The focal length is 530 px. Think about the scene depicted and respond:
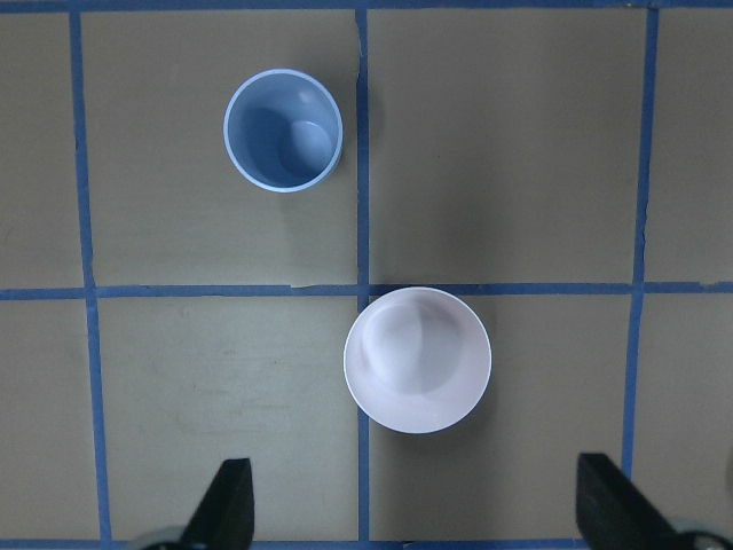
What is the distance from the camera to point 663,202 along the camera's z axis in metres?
0.458

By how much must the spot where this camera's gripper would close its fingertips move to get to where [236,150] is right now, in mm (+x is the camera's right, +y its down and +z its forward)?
(-103, -144, 203)

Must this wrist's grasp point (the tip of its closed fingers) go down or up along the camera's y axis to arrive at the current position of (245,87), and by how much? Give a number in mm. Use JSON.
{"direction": "up", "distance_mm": 183}

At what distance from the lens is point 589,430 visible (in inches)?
18.97

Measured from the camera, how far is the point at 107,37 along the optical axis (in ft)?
1.460

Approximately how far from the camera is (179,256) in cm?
46.6

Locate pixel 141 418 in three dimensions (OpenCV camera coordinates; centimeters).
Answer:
(-20.7, 12.9, 48.3)

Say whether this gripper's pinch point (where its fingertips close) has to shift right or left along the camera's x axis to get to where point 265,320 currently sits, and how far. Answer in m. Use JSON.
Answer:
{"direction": "left", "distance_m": 0.105}

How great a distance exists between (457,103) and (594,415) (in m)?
0.303

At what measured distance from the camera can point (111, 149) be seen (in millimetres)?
455

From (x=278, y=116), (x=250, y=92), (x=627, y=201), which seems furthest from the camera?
(x=627, y=201)

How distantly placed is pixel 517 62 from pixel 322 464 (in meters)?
0.392

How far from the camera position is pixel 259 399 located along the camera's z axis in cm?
48.0

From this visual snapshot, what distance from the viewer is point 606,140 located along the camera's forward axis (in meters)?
0.452

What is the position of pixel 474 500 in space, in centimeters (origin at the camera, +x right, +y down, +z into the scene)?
(9.7, 20.6, 49.0)

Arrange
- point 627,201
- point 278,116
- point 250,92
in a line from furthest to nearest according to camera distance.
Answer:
point 627,201, point 278,116, point 250,92

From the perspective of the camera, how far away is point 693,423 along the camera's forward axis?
0.481 metres

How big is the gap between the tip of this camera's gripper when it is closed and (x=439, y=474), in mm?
354

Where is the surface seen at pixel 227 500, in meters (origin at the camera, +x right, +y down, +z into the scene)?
(-0.033, 0.051, 0.122)

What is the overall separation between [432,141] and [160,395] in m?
0.330

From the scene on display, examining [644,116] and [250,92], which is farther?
[644,116]

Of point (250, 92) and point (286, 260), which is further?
point (286, 260)

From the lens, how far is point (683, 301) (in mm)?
468

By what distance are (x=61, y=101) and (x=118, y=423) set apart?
11.28 inches

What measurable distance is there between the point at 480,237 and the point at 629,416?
0.213 meters

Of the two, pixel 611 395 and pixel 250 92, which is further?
pixel 611 395

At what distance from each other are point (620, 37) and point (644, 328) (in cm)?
25.0
